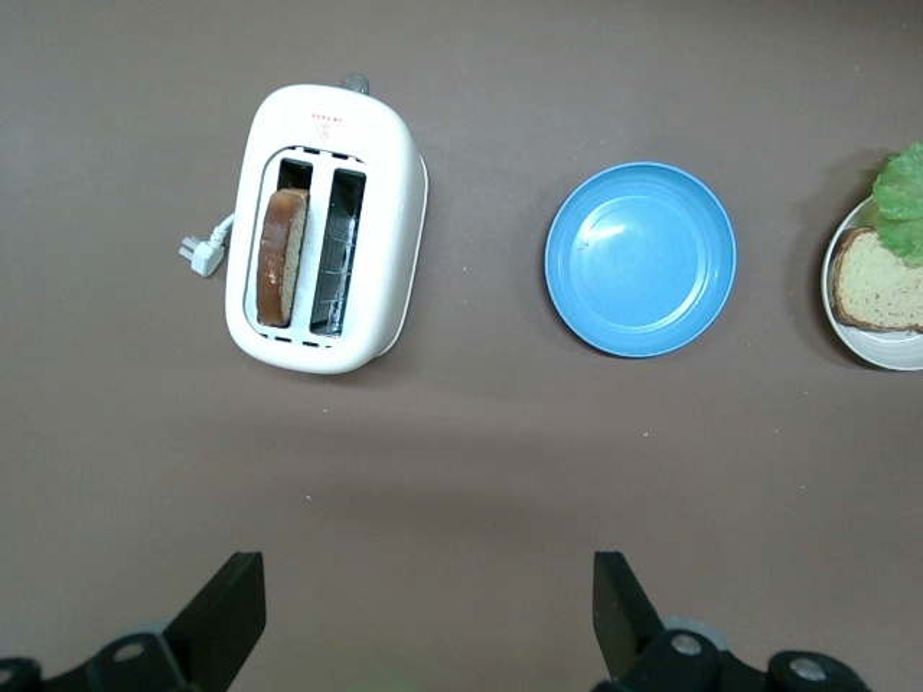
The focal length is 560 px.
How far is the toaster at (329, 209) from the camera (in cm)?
46.1
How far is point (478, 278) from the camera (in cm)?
59.9
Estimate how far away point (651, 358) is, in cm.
61.1
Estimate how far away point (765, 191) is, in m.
0.591
